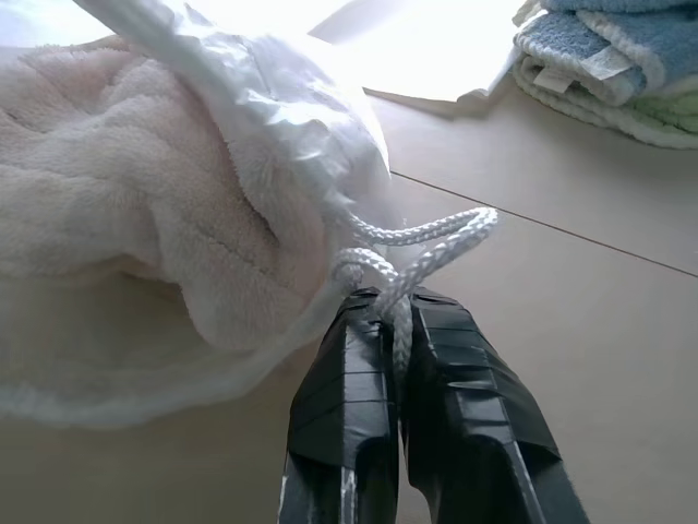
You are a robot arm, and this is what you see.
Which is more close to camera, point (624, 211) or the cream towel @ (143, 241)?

The cream towel @ (143, 241)

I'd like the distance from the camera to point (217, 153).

10.4 centimetres

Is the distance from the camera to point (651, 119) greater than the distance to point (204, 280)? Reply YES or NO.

YES

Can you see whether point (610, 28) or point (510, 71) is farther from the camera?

Point (510, 71)

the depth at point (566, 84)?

26.0 centimetres

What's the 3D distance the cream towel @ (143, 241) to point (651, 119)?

28.0 centimetres

